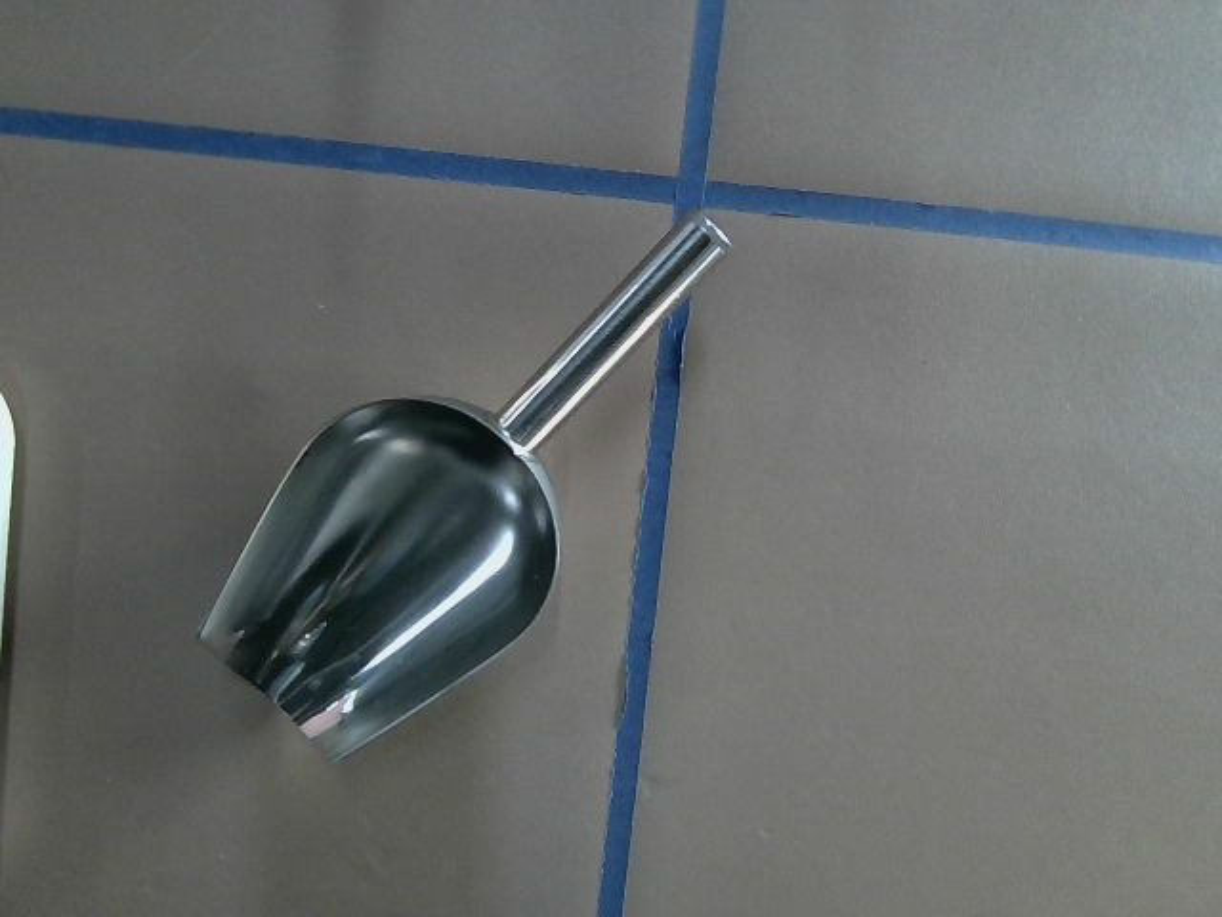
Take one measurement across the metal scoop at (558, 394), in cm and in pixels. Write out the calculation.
Real size ≈ 23.4 cm
Endpoints: (263, 690), (721, 232)
Apparent size = √((721 − 263)² + (690 − 232)²) = 648 px
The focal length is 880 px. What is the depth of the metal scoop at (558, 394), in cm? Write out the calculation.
Distance from the camera = focal length × real size / apparent size = 880 × 23.4 / 648 = 31.8 cm
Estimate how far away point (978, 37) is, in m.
0.328
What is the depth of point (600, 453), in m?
0.339
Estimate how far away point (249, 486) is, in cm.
33.9
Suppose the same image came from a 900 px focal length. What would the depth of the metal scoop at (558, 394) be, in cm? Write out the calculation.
Distance from the camera = focal length × real size / apparent size = 900 × 23.4 / 648 = 32.5 cm
